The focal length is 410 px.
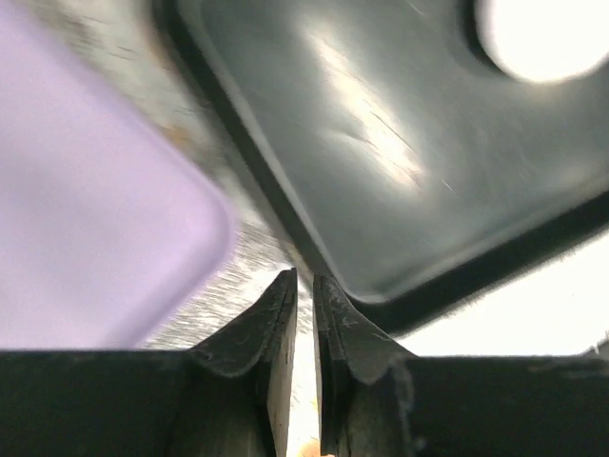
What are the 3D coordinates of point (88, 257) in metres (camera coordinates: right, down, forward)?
(-0.122, 0.016, 0.231)

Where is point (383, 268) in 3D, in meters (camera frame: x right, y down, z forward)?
(0.050, 0.025, 0.256)

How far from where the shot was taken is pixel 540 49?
193mm

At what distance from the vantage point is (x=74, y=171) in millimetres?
213

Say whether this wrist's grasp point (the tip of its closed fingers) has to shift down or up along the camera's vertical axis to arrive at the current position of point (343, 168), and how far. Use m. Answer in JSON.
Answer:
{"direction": "up", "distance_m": 0.054}

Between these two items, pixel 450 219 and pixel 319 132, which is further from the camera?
pixel 450 219

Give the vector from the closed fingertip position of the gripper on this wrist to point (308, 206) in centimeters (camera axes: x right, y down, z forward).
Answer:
(0.2, -3.3, 8.6)

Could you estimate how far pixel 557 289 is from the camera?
0.278 metres

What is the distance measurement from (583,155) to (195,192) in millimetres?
229

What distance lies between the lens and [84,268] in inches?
9.16

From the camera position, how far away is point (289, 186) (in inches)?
9.04

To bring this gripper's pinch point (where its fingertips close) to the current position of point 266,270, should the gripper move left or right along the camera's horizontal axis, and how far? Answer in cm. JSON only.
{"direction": "left", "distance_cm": 2.3}

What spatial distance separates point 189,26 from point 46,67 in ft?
0.232

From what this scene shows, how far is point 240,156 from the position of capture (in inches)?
8.66

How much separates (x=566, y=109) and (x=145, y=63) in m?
0.229

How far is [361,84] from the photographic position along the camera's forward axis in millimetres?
212

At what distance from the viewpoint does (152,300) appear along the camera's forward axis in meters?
0.245

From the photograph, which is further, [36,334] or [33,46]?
[36,334]

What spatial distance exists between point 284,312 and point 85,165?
0.531 ft

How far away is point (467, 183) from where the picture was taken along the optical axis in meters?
0.240

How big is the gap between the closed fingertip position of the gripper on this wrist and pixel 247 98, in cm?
11.0

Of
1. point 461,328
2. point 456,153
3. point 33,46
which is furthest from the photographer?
point 461,328

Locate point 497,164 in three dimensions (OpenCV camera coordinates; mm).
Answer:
(113, -38, 237)

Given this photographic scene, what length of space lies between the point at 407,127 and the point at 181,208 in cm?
13.2

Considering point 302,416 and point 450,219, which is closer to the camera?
point 450,219

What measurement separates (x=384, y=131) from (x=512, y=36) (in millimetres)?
74

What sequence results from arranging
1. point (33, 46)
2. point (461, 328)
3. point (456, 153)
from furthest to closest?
point (461, 328) → point (456, 153) → point (33, 46)
